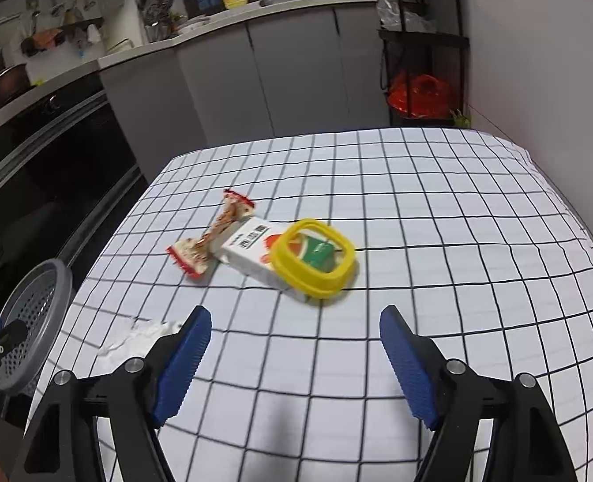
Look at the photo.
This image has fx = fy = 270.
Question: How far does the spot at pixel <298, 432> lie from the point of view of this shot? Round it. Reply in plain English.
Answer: Depth: 15 cm.

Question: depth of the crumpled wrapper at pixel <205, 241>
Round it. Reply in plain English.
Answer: 26 cm or so.

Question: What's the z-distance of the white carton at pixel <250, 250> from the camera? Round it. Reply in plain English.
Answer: Looks like 25 cm.

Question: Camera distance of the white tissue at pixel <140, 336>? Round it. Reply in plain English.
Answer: The depth is 23 cm.

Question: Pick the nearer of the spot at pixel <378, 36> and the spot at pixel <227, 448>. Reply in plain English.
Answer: The spot at pixel <227, 448> is closest.

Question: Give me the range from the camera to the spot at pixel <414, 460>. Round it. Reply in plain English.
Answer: It's roughly 12 cm from the lens.

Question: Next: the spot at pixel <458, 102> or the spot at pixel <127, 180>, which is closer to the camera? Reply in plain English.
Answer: The spot at pixel <458, 102> is closer to the camera.

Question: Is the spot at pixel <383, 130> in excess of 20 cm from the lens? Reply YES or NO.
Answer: YES

